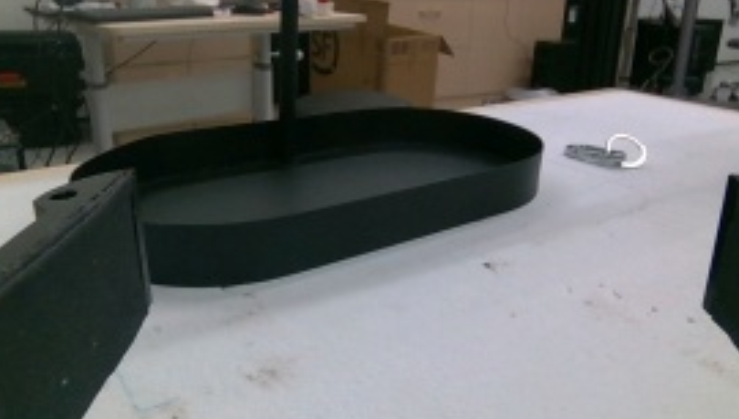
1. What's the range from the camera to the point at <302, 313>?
Maybe 0.252 m.
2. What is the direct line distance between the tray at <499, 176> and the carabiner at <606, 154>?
I get 0.175 m.
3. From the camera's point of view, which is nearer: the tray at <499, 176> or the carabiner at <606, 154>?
The tray is nearer.
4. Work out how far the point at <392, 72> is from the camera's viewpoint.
Around 2.309 m.
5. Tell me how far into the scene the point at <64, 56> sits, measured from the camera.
Close to 2.395 m.
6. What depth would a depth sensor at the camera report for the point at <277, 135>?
Somewhere near 0.414 m.
